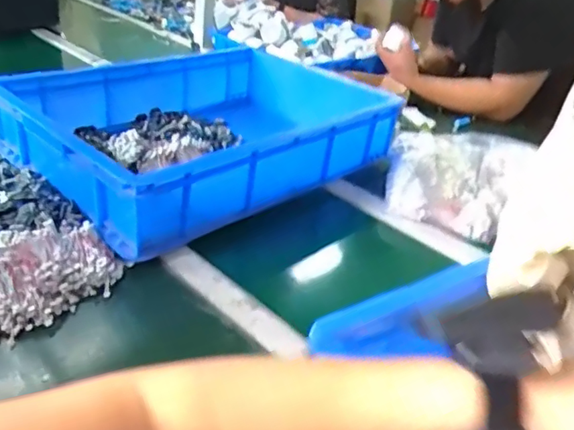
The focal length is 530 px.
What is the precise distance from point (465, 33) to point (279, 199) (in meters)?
0.94

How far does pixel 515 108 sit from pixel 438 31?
14.26 inches

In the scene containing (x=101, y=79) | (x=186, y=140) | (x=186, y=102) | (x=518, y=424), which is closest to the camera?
(x=518, y=424)

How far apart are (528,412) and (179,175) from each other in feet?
1.50

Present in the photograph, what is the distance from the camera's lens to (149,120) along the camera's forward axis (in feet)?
3.37

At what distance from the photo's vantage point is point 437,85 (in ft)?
4.46

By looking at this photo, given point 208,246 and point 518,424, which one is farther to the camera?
point 208,246

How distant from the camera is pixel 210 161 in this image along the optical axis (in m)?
0.66

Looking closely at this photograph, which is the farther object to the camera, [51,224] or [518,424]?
[51,224]

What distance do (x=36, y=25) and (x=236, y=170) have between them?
1257 mm

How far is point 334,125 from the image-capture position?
0.84m

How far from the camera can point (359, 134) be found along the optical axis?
928mm

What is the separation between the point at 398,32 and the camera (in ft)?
4.33

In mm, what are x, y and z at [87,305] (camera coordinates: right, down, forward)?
(-230, 105, 596)

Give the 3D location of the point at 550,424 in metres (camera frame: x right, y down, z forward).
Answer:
(0.134, 0.107, 0.277)

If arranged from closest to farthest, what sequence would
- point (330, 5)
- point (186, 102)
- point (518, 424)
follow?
point (518, 424) → point (186, 102) → point (330, 5)

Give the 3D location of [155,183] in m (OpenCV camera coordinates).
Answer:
(-0.153, -0.036, 0.606)

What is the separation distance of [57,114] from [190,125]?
0.24 meters

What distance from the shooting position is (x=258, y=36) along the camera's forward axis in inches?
56.99

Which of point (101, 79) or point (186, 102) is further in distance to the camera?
point (186, 102)

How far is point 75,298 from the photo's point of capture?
0.59 meters

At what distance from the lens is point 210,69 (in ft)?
3.76

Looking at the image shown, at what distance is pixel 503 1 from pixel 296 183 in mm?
834
